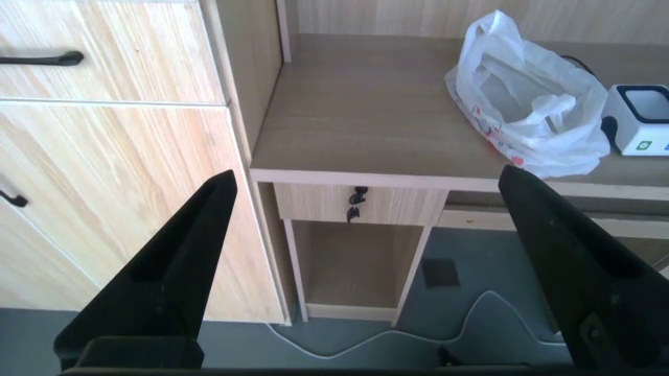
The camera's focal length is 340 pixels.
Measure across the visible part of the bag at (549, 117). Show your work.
Physical size ≈ 27.6 cm
Opposite edges: (460, 54), (603, 155)
Size in pixels = √((603 − 460)² + (155 − 54)²) = 175 px
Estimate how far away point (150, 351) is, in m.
0.068
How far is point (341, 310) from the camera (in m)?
0.943
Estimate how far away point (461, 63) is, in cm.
59.5
